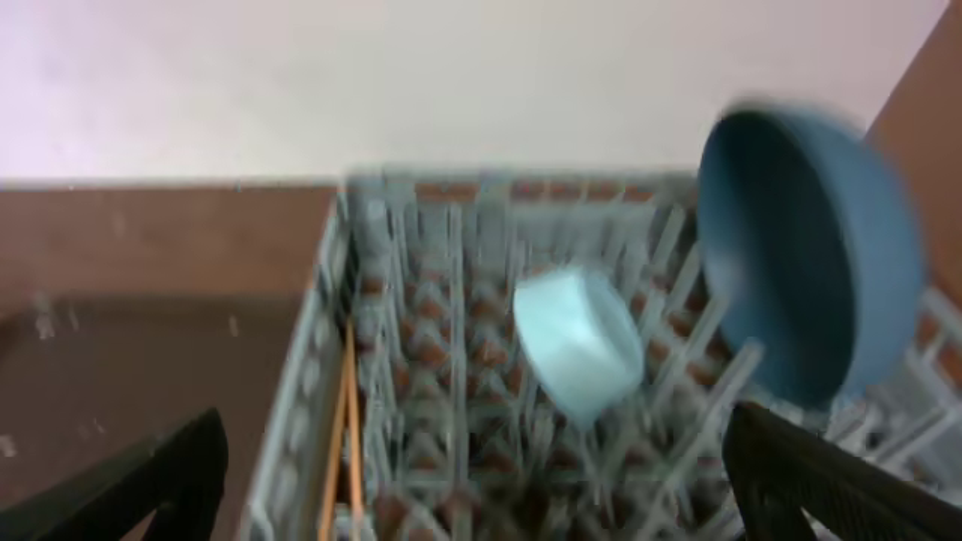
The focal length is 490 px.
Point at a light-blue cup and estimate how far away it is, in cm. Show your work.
Position in the image: (573, 316)
Endpoints: (547, 274), (613, 404)
Size in pixels = sqrt((613 - 547)^2 + (404 - 274)^2) = 146 px
Physical size: about 10.2 cm
Depth = focal length * physical size / size in pixels = 490 * 10.2 / 146 = 34.2 cm
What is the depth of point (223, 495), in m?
0.09
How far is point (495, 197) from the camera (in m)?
0.50
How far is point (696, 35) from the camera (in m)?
0.54
